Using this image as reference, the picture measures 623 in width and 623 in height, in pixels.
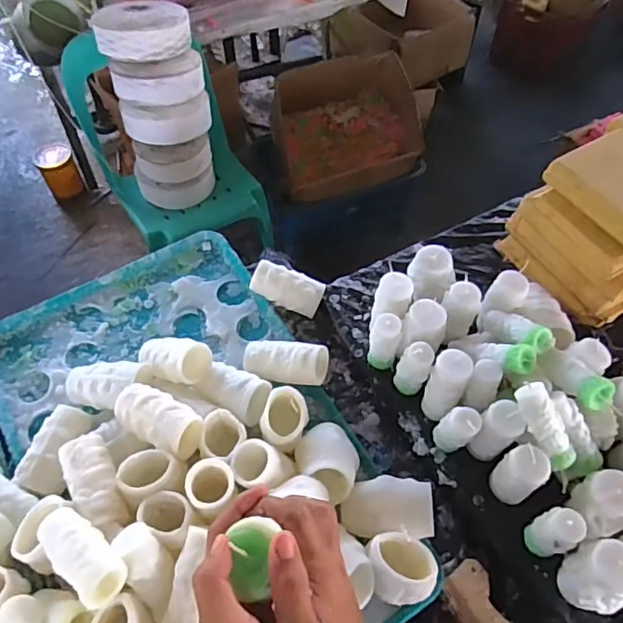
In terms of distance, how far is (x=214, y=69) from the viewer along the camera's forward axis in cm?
165.7

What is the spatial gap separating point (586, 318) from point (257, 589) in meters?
0.680

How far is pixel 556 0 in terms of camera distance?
2167 millimetres

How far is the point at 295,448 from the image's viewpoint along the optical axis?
0.736m

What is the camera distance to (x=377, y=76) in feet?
5.402

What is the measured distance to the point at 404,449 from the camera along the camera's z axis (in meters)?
0.788

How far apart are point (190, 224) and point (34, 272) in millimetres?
709

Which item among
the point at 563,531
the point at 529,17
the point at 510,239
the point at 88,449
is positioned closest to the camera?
the point at 563,531

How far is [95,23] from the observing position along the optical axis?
4.141ft

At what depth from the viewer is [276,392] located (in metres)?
0.722

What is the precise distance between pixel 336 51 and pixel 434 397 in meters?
1.582

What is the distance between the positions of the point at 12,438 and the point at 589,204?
87.7cm

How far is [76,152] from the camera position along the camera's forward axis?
6.218 ft

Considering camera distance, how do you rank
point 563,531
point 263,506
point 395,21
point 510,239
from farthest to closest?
point 395,21, point 510,239, point 563,531, point 263,506

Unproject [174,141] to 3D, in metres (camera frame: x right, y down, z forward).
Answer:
(-0.344, -0.426, 1.361)

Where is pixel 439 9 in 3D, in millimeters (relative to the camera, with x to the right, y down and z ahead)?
(430, -1015, 1826)

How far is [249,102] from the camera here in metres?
2.294

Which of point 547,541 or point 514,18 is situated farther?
point 514,18

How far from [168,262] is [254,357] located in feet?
0.888

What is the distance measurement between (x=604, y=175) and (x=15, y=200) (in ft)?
6.273

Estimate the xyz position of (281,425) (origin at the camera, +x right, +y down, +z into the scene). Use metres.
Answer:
(-0.039, 0.147, 0.701)

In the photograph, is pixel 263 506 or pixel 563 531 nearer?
pixel 263 506

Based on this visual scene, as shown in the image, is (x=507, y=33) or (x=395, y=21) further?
(x=507, y=33)
